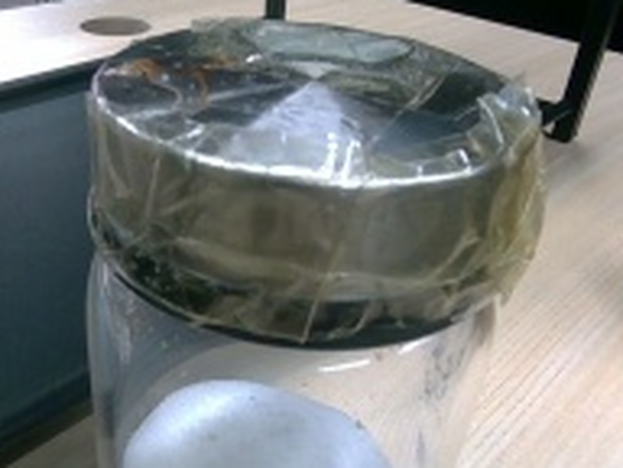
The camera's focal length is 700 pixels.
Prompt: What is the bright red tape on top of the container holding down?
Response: The tape on top of the container isn't bright red; it is clear and slightly yellowed.

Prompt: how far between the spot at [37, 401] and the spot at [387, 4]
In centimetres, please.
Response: 49.8 centimetres.

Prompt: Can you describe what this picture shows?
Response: A clear jar with a shiny metallic top wrapped in yellowed see-through tape stands near a light wood-grain surface, with a pale rounded shape visible through its wall.

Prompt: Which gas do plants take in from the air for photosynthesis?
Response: Carbon dioxide

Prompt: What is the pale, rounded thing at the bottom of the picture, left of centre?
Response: It is a smooth, whitish rounded shape seen through the clear wall of the container.

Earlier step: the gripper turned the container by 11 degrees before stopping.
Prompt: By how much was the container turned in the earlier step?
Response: 11 degrees

